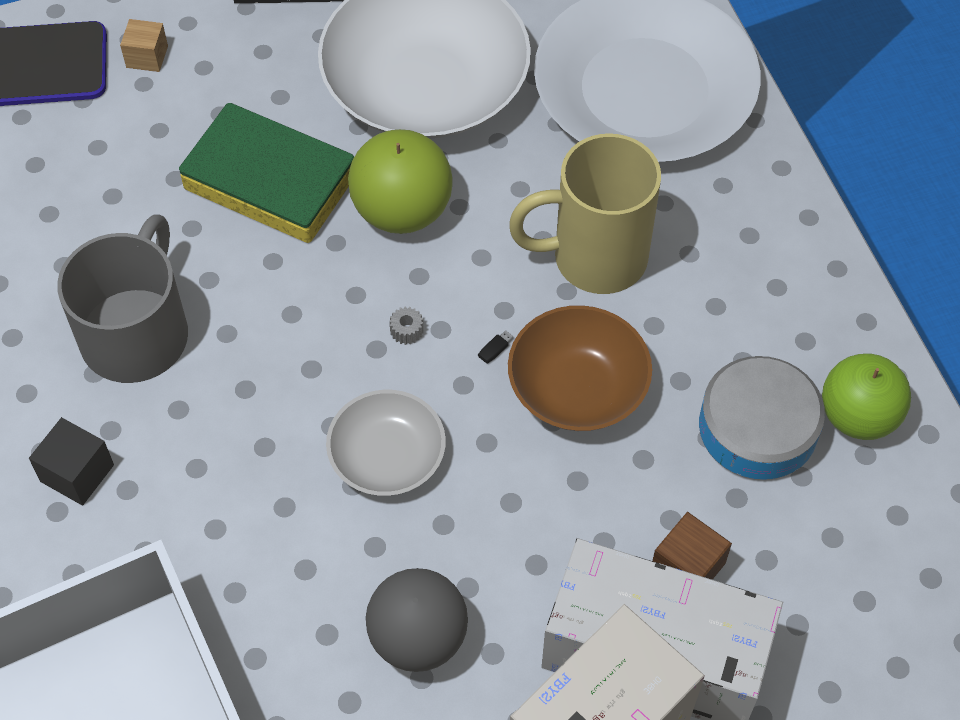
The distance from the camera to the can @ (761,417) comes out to 1.19 meters.
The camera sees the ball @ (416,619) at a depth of 1.09 meters.
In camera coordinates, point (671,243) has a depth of 1.31 meters.
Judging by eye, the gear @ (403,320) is 1.27 meters from the camera.
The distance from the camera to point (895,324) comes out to 1.27 meters.
